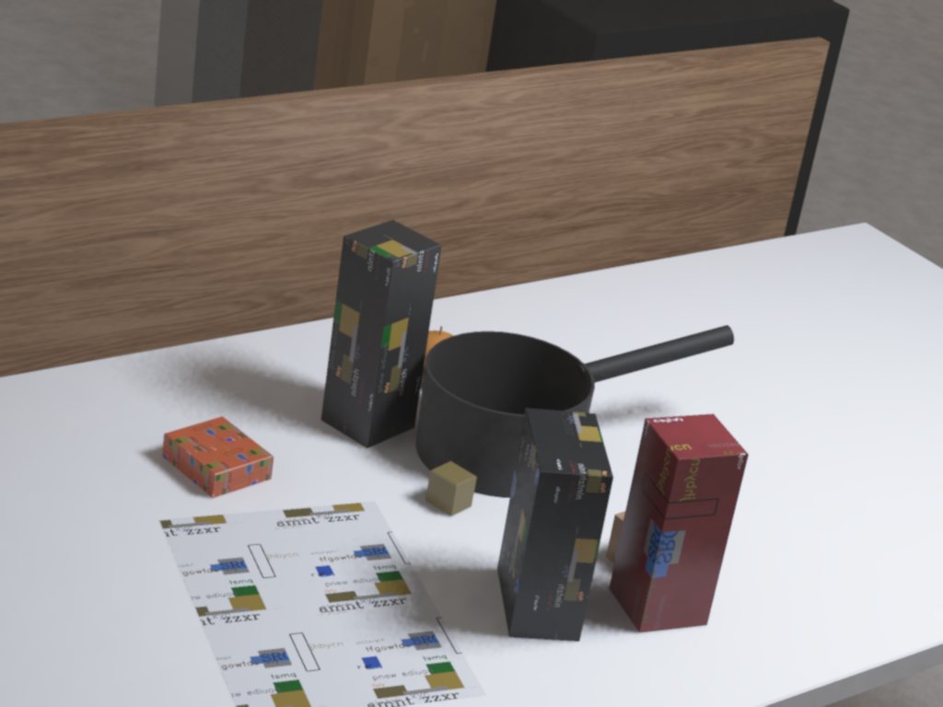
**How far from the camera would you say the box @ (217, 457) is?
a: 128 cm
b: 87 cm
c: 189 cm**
c: 189 cm

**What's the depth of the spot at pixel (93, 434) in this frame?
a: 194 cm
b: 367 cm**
a: 194 cm

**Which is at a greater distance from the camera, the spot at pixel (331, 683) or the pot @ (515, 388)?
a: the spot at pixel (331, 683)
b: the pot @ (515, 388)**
b: the pot @ (515, 388)

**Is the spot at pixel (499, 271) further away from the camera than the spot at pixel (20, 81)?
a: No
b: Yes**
a: No

